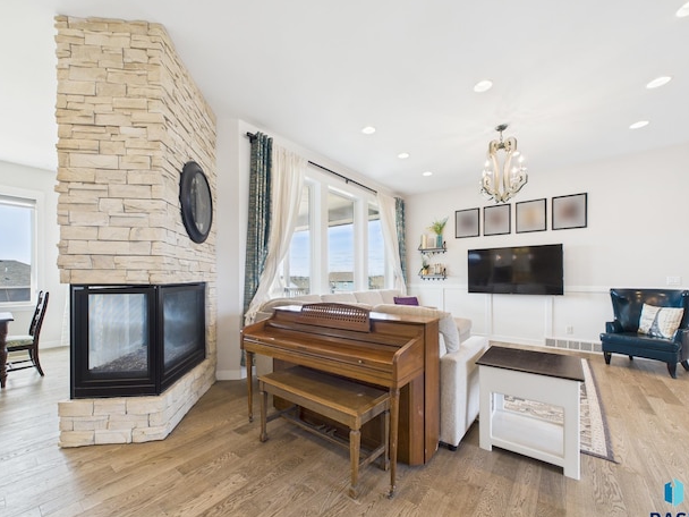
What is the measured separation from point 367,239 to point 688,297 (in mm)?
4403

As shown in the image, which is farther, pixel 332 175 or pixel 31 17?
pixel 332 175

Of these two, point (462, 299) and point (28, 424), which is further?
point (462, 299)

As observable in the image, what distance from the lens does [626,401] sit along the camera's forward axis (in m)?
2.88

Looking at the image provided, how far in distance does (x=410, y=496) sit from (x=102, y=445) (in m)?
2.15

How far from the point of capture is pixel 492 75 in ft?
8.70

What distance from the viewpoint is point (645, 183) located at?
4.43 metres

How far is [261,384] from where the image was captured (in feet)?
6.95

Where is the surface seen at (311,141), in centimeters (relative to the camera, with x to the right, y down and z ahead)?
(-46, -159, 398)

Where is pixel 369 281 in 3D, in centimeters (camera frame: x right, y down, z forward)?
(51, 47, 592)

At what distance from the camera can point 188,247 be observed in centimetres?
266

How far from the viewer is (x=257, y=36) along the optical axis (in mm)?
2222

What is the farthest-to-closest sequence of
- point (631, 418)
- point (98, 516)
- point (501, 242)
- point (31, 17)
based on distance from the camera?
point (501, 242) > point (631, 418) > point (31, 17) > point (98, 516)

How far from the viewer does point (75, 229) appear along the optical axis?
6.80 feet

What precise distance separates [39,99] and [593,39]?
5.04 meters

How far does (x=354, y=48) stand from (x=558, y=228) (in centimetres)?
461

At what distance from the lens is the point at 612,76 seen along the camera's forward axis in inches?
105

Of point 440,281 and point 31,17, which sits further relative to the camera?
point 440,281

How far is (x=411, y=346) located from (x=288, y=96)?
2668mm

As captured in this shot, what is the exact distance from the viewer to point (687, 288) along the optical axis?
413 cm

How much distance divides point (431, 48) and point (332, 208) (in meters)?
3.18

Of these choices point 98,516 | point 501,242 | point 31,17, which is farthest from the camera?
point 501,242

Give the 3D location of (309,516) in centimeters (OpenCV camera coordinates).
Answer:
(-18, 132, 151)
